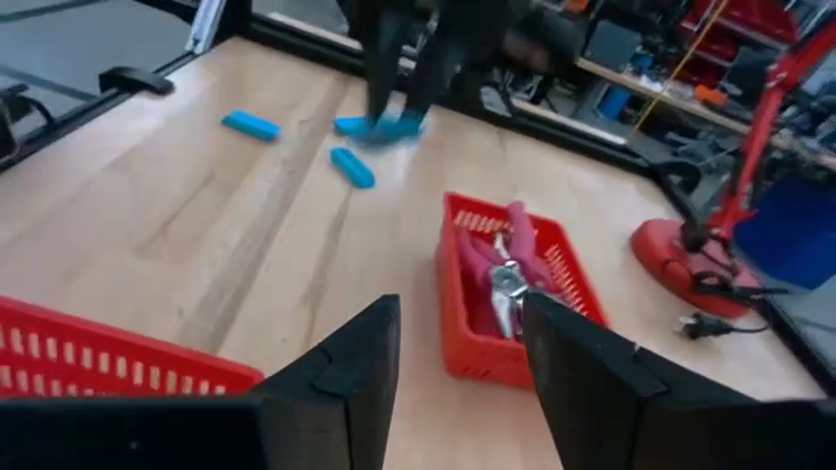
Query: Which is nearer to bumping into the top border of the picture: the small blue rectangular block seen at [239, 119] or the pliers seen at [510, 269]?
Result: the small blue rectangular block
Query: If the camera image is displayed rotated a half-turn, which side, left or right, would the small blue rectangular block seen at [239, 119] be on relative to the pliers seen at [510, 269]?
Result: right
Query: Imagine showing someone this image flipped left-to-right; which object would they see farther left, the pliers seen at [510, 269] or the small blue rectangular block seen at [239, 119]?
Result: the pliers
